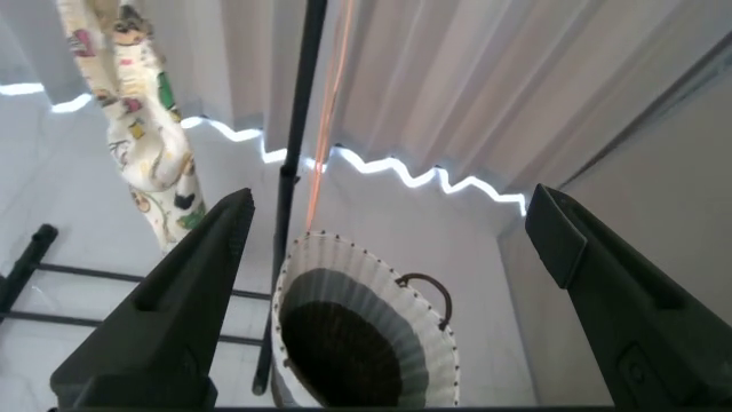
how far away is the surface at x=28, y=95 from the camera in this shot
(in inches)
52.2
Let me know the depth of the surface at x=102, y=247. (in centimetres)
114.5
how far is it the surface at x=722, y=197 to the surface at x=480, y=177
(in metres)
0.844
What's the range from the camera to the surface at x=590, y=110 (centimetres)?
115.9
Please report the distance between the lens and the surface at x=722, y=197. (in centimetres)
84.1
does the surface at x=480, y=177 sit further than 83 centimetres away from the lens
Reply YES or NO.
YES
